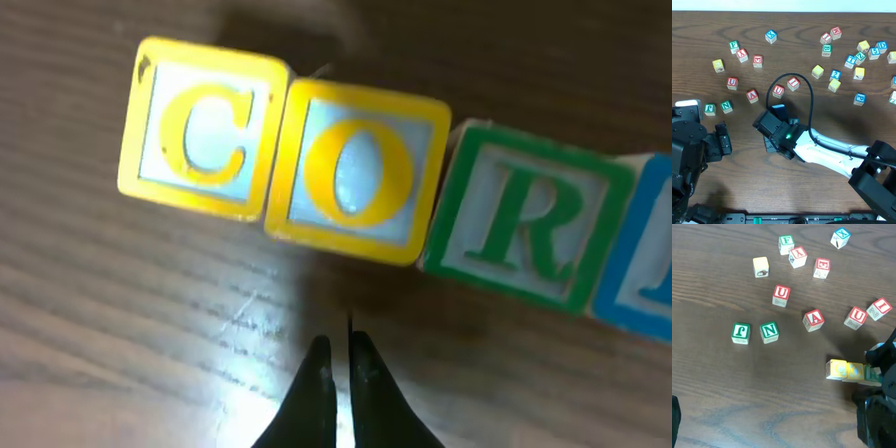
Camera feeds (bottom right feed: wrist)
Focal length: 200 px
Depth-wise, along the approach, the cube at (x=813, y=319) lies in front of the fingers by 29.4 centimetres.
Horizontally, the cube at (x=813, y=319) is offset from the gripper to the right.
